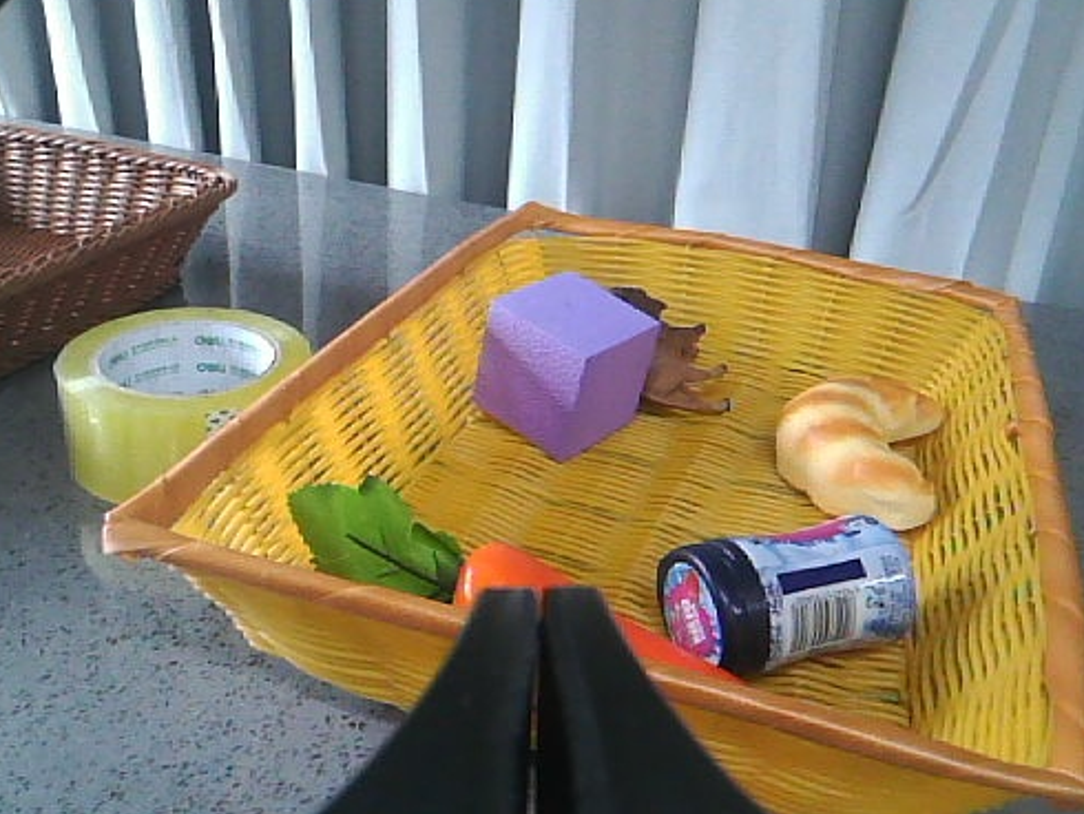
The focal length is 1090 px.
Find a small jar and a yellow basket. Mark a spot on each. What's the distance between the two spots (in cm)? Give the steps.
Small jar: pixel (753, 604), depth ≈ 36.8 cm
Yellow basket: pixel (939, 759), depth ≈ 27.7 cm
Gap in the image plane ≈ 3.6 cm
Depth gap = 36.8 - 27.7 = 9.1 cm
Straight-line distance = sqrt(gap in the image plane^2 + depth gap^2) = sqrt(3.6^2 + 9.1^2) = 9.8 cm
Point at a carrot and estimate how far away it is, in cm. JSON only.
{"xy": [496, 565], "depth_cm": 36.8}
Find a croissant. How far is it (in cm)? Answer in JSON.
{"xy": [837, 428], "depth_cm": 48.8}
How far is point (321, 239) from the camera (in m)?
0.767
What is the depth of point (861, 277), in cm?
59.8
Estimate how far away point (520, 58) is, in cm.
80.7
